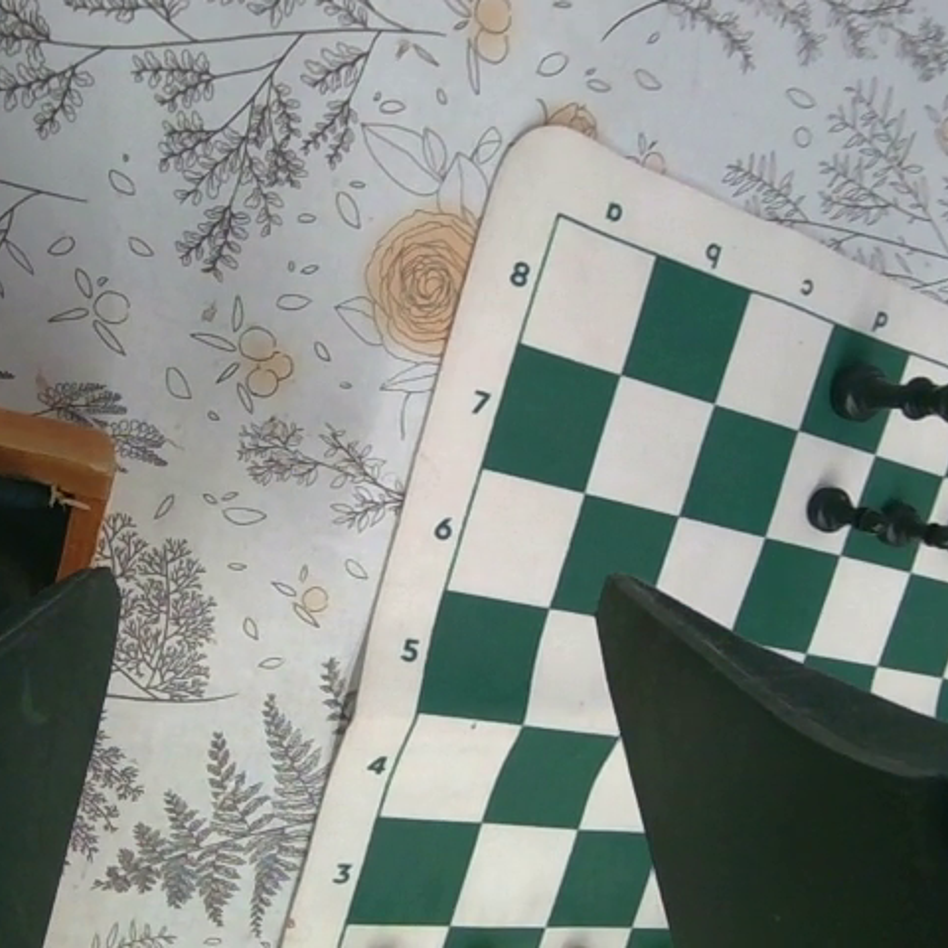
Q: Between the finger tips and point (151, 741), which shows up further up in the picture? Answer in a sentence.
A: In the picture, the finger tips appear further up.
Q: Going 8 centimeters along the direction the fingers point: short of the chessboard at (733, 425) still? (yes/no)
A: yes
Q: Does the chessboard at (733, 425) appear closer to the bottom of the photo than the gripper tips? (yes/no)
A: No.
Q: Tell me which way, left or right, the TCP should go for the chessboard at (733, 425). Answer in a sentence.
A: The chessboard at (733, 425) is positioned to the gripper's right.
